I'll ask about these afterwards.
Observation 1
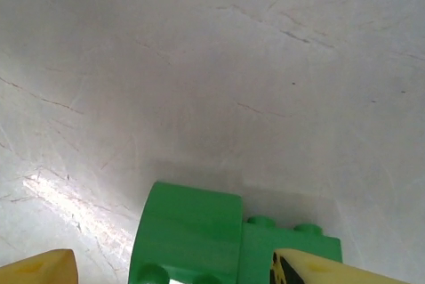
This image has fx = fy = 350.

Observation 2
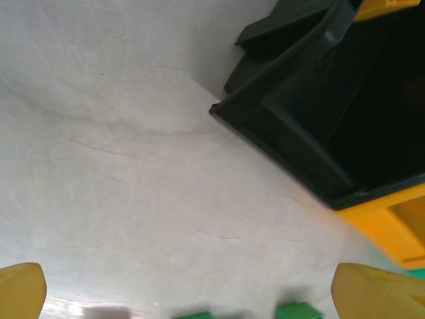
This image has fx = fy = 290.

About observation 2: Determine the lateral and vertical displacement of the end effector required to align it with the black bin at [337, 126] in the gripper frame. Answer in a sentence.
The in-plane displacement between the gripper axis and the black bin at [337, 126] amounts to 11.8 cm to the right and 0.5 cm up.

